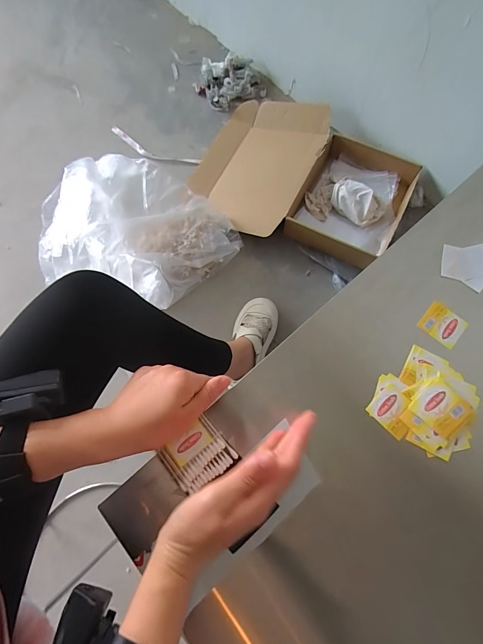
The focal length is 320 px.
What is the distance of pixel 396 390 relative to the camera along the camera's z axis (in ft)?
1.09

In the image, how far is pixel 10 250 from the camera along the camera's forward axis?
913 millimetres

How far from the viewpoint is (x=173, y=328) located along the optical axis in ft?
1.74

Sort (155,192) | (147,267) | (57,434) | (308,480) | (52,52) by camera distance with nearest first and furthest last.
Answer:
(57,434) < (308,480) < (147,267) < (155,192) < (52,52)

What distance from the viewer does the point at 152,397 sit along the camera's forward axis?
0.990 ft

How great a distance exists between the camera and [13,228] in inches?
36.31

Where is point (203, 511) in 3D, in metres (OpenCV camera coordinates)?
(-0.028, 0.141, 0.237)

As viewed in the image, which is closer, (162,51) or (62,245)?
(62,245)

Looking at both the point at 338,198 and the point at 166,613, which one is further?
the point at 338,198

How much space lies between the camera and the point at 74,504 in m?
0.73

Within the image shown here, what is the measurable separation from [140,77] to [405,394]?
1.27 metres

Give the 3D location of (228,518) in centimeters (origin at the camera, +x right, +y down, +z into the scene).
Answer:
(-1.0, 14.4, 23.4)

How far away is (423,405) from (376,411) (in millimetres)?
47

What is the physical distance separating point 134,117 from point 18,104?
0.37m

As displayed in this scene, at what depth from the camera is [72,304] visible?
1.324 ft

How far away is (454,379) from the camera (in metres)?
0.33

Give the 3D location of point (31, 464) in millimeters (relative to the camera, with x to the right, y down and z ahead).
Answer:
(-167, 114, 254)

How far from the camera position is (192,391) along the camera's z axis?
0.31 m

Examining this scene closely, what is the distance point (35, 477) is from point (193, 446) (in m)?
0.13

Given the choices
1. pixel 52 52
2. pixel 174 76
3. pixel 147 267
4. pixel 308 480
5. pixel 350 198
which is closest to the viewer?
pixel 308 480

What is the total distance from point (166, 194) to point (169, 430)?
644 millimetres

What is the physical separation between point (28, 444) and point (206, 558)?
0.17 metres
